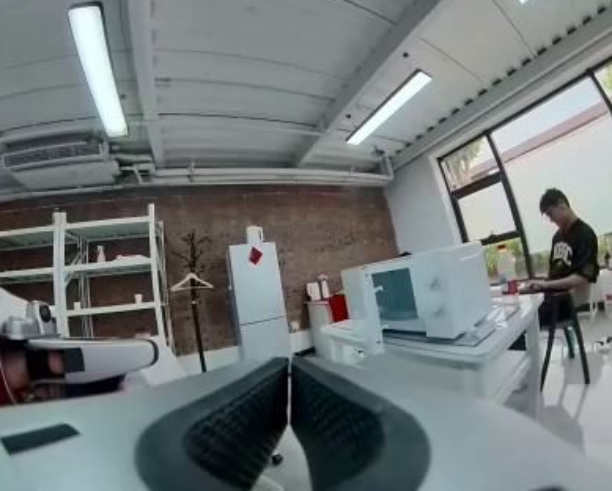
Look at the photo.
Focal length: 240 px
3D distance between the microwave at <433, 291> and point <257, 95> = 234cm
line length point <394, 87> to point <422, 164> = 165cm
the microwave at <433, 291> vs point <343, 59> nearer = the microwave at <433, 291>
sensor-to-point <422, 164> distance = 356cm
